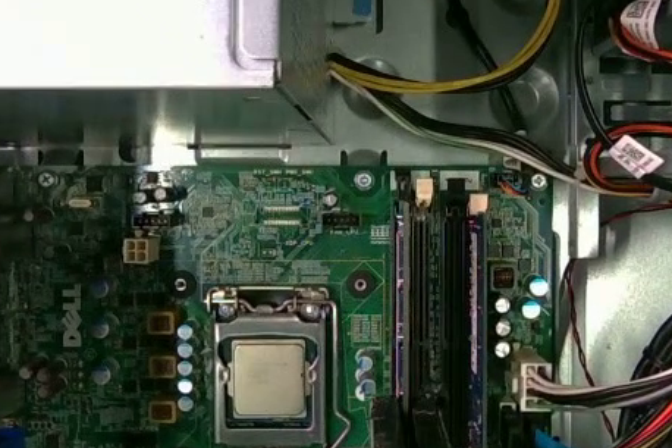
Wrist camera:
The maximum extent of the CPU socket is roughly 6.6 cm.
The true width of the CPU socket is 4.5 cm.
